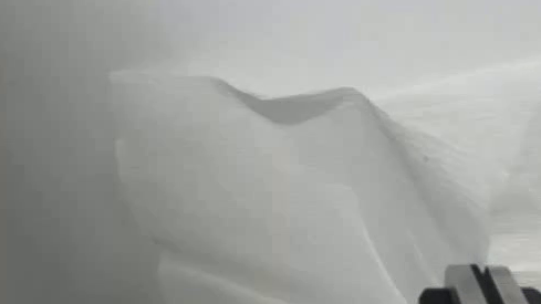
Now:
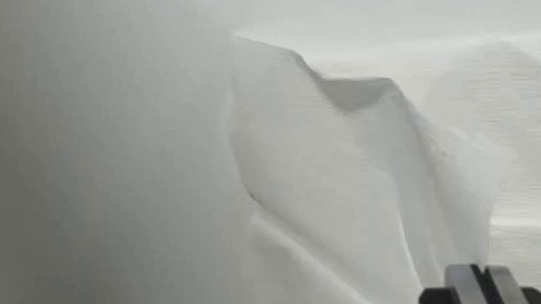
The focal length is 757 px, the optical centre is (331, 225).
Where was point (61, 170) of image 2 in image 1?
[121, 261]
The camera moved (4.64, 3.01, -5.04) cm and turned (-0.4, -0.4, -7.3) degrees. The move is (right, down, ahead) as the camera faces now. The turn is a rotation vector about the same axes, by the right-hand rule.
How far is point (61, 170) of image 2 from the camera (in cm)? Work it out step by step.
In image 1: (121, 261)
Lens distortion: small
Corrected for the turn = (121, 261) rotated by (0.4, 0.4, 7.3) degrees = (124, 229)
Shift in x = 124 − 61 = 63 px
Pixels from centre = 124 − 331 = -207 px
Depth = (focal length × move right − pixels from centre × move ahead) / shift = (757 × 4.64 − (-207) × (-5.04)) / 63 = (3512.48 − 1043.28) / 63 = 2469.2 / 63 = 39.2 cm
